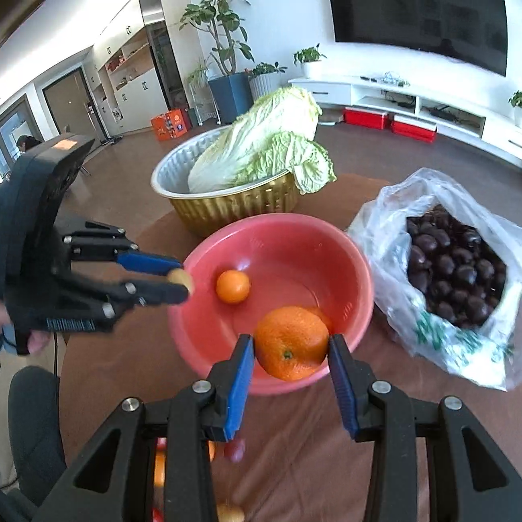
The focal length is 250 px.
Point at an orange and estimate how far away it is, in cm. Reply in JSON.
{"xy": [290, 337], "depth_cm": 11.7}
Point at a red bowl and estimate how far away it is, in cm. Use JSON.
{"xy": [297, 259], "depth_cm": 28.8}
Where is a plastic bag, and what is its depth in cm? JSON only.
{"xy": [451, 345], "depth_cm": 16.9}
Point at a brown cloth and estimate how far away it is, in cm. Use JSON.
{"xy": [301, 468], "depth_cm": 16.9}
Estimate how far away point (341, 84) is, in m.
1.39
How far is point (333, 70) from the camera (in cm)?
149.1
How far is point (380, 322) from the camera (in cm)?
24.5
